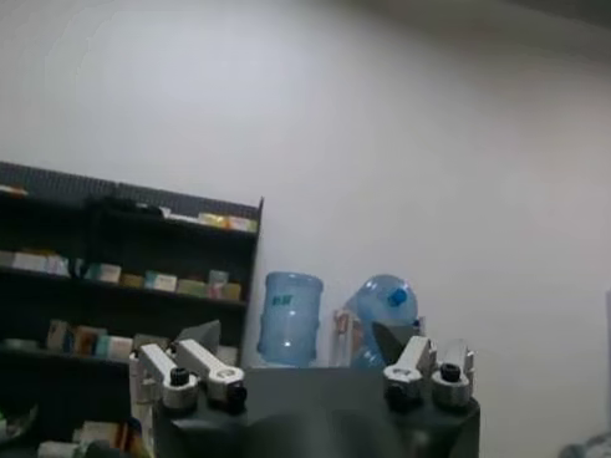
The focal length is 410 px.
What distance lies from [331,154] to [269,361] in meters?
1.148

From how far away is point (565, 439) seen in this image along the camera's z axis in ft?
7.350

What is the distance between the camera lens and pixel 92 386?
1.751 meters

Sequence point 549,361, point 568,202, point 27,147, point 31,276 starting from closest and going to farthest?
point 31,276 < point 27,147 < point 549,361 < point 568,202

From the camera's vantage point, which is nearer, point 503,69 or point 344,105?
point 344,105

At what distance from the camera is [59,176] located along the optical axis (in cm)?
192.9

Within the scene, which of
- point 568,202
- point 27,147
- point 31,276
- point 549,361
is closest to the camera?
point 31,276

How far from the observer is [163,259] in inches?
76.08

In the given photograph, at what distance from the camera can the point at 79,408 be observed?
1714 mm

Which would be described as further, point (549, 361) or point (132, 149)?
point (549, 361)

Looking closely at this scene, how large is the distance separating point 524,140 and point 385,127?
35.39 inches

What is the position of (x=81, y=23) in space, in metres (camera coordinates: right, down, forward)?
(-1.196, -1.098, 2.117)

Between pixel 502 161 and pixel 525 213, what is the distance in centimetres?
33.6

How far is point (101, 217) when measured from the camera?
1.690 metres

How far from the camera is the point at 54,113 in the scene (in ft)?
6.532

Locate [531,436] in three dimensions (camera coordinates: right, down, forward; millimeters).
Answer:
(1185, 1088, 2202)

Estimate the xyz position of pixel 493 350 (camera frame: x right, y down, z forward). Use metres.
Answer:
(1.011, 0.656, 2.268)

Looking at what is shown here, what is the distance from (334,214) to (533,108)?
1.489 meters

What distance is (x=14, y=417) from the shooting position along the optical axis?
1.619 meters

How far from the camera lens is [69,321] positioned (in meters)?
1.812

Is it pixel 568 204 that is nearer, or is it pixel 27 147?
pixel 27 147

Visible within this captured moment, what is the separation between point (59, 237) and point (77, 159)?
0.406 metres

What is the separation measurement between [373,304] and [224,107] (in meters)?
1.285
